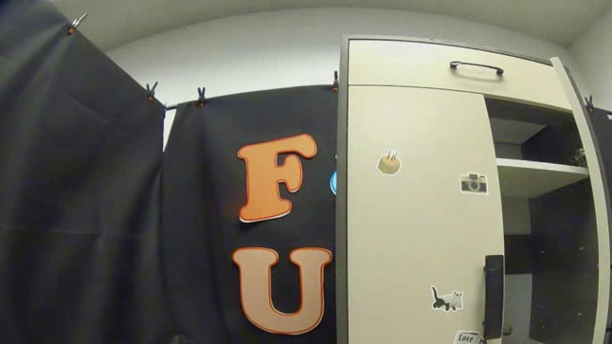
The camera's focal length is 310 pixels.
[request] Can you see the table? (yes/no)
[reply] No
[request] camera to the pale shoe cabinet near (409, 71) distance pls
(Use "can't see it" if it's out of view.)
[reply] 533 millimetres
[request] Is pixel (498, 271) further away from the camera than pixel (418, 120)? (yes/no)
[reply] No
